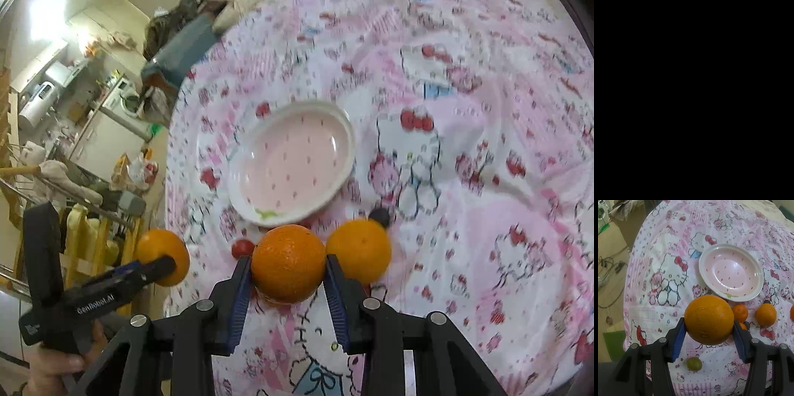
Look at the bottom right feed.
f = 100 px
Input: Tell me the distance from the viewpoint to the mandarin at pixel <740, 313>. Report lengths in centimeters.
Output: ~21.7 cm
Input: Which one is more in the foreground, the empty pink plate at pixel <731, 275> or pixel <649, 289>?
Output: pixel <649, 289>
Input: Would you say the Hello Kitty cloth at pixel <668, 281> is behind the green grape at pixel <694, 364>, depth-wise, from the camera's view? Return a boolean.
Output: true
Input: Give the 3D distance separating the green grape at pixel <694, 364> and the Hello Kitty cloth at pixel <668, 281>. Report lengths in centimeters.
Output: ~18.7 cm
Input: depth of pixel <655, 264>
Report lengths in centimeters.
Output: ~24.9 cm
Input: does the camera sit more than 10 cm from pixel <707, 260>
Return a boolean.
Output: true
